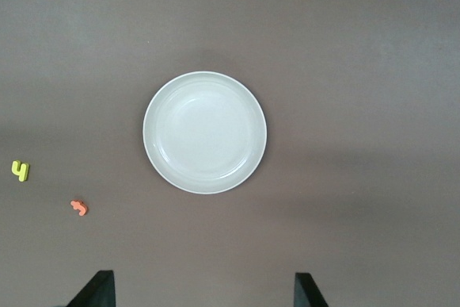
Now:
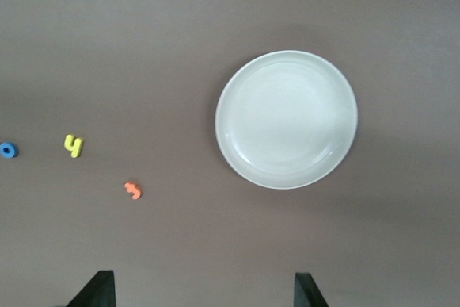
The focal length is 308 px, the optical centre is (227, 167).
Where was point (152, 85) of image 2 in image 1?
[86, 110]
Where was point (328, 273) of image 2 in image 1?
[267, 271]
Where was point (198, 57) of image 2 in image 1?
[124, 83]
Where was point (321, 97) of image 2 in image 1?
[235, 110]
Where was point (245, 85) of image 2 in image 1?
[166, 104]
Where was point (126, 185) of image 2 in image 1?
[72, 203]
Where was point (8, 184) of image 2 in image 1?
out of view
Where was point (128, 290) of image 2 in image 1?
hidden
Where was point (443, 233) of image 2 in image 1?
[364, 223]
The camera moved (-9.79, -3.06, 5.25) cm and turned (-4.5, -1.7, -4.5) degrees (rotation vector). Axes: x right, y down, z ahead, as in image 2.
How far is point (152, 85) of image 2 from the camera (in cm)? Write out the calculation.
Match in image 1: (86, 110)
Lens distortion: small
Without the rotation = (86, 110) rotated by (4.5, 1.7, 4.5) degrees = (100, 75)
Disparity in x = 100 - 152 = -52 px
Pixels from centre = 100 - 227 = -127 px
Depth = (focal length * move right - pixels from centre * move ahead) / disparity = (308 * (-9.79) - (-127) * 5.25) / (-52) = (-3015.32 - (-666.75)) / (-52) = -2348.57 / (-52) = 45.2 cm
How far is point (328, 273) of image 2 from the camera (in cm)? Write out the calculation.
Match in image 1: (267, 271)
Lens distortion: small
Without the rotation = (267, 271) rotated by (4.5, 1.7, 4.5) degrees = (268, 248)
Disparity in x = 268 - 328 = -60 px
Pixels from centre = 268 - 227 = 41 px
Depth = (focal length * move right - pixels from centre * move ahead) / disparity = (308 * (-9.79) - 41 * 5.25) / (-60) = (-3015.32 - 215.25) / (-60) = -3230.57 / (-60) = 53.8 cm
